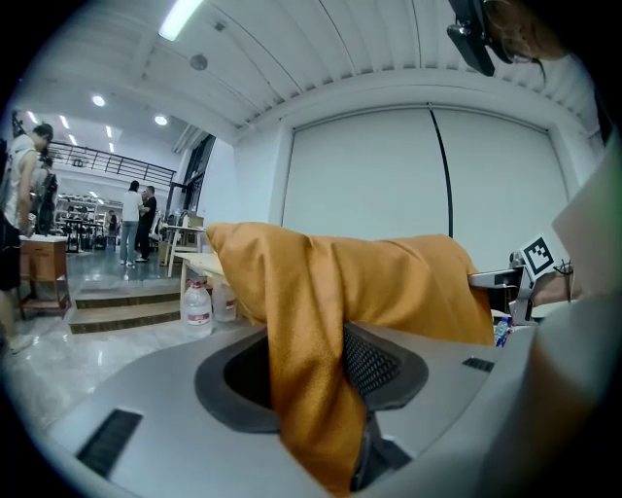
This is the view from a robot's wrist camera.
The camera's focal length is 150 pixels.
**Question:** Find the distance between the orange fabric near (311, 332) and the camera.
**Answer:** 0.09 m

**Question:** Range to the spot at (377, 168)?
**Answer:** 1.26 m

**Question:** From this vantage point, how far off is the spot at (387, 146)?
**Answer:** 1.20 m

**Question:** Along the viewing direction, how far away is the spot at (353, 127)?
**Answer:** 1.37 m

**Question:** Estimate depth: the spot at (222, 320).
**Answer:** 1.41 m

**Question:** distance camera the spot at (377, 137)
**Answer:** 1.24 m

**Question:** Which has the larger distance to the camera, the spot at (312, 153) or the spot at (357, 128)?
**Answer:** the spot at (312, 153)

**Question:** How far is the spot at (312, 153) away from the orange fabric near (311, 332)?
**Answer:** 1.99 m

